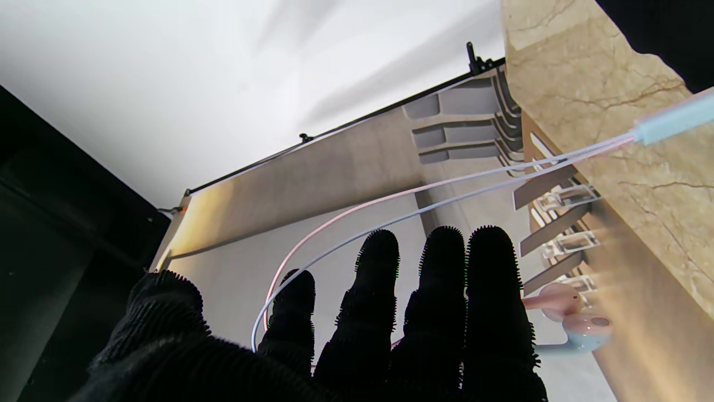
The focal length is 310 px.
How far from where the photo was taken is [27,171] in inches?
65.19

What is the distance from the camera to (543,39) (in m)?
0.529

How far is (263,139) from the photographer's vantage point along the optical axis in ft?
5.855

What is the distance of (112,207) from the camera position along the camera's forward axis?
2.025m

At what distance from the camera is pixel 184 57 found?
1.452 metres

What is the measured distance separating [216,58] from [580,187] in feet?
5.079

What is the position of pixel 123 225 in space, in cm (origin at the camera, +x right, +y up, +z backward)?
(-152.9, -9.6, -206.1)

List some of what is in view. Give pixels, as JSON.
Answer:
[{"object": "cable", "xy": [670, 120]}]

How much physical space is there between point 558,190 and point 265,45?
1.353 m

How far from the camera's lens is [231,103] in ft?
5.329

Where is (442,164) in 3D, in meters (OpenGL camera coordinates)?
(0.246, 0.122, -0.797)

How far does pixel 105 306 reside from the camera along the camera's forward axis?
1.855 metres

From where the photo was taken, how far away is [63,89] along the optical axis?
5.178ft

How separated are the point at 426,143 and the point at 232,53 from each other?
110.0 centimetres

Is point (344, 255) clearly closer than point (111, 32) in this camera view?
Yes

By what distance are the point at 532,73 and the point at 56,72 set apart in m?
2.102

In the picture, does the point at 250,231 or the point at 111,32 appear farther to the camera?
the point at 111,32

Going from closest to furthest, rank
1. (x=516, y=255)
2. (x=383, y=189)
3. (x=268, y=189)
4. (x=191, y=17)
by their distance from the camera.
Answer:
(x=516, y=255) < (x=383, y=189) < (x=268, y=189) < (x=191, y=17)
